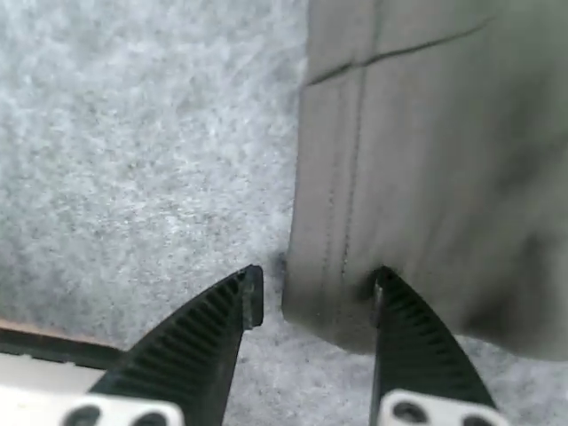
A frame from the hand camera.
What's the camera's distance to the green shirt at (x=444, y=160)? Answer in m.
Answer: 0.114 m
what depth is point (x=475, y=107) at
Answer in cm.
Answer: 10.9 cm
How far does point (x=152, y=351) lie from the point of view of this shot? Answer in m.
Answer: 0.091 m
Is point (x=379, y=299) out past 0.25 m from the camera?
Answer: no
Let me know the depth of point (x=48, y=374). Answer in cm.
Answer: 14.0 cm
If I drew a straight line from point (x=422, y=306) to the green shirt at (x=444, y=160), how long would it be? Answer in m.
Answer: 0.042 m
